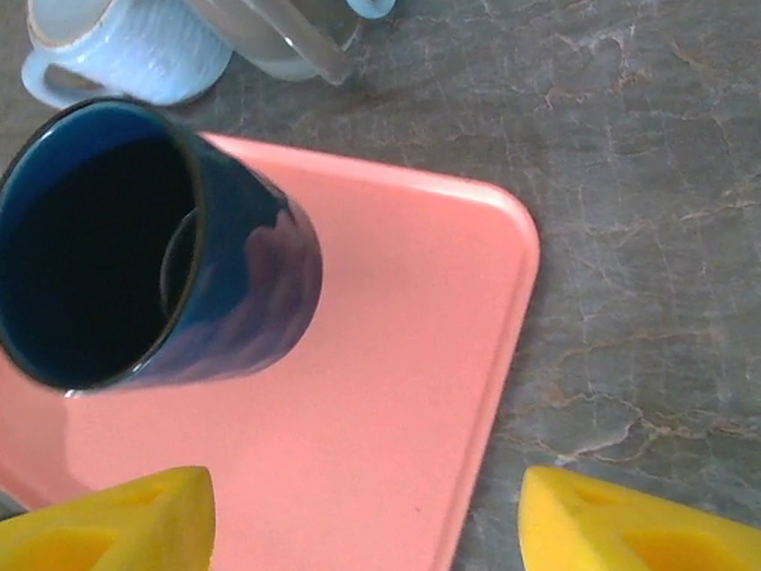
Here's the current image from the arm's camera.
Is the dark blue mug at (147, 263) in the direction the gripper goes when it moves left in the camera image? yes
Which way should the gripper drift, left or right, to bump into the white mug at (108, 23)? left
